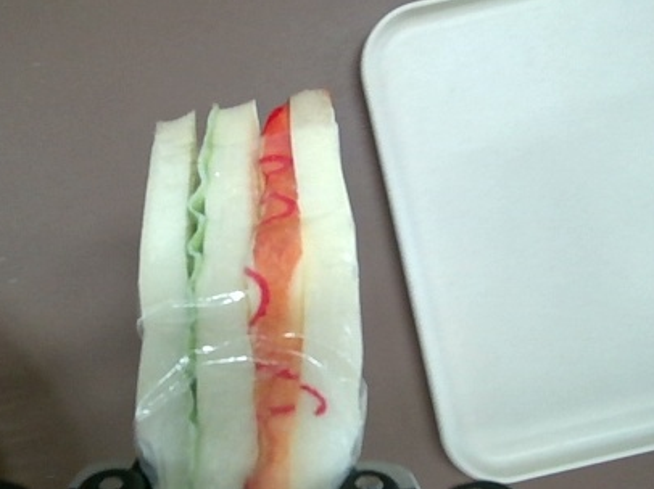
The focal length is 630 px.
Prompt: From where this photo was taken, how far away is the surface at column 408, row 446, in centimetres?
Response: Around 35.5 cm

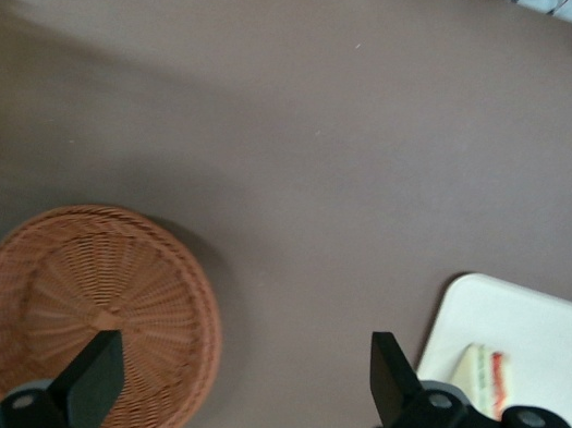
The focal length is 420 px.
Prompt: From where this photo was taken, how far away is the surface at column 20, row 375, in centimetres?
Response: Around 51.2 cm

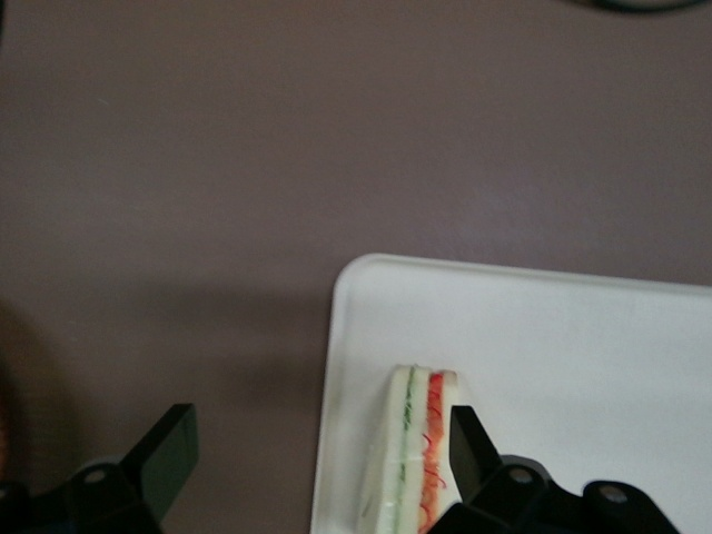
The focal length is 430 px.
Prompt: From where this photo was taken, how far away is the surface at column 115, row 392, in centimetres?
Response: Around 35.7 cm

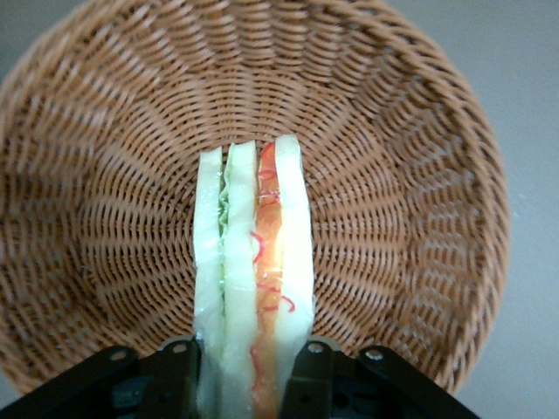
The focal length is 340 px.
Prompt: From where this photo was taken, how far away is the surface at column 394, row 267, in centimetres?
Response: Around 22.4 cm

